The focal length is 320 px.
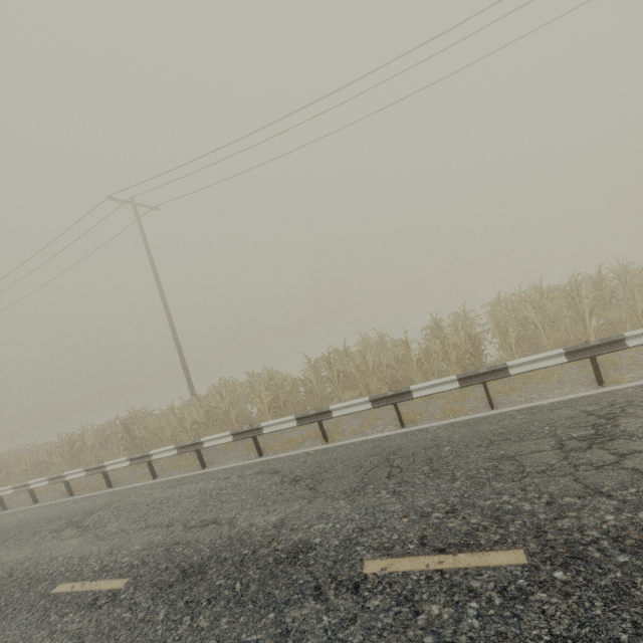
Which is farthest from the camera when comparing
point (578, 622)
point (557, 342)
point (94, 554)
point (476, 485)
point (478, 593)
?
point (557, 342)

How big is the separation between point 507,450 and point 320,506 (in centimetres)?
316

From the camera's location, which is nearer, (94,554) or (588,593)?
(588,593)

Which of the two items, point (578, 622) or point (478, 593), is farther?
point (478, 593)

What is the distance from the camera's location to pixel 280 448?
8844mm

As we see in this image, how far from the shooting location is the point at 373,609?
3334 mm

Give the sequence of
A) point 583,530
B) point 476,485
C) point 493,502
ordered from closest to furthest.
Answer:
1. point 583,530
2. point 493,502
3. point 476,485

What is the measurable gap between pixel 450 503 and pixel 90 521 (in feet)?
29.0

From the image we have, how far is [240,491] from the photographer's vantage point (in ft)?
22.7

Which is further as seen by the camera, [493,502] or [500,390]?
[500,390]

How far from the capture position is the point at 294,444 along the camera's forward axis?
29.6ft

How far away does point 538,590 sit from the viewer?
296 centimetres

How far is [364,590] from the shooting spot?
11.7 ft

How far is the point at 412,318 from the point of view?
28844 mm

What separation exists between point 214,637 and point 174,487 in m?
5.58

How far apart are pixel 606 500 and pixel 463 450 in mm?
2090

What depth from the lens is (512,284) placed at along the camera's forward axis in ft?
90.3

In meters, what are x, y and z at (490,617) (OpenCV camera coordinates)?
(1.52, 2.65, 2.88)

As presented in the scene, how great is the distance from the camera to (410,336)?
2044 cm
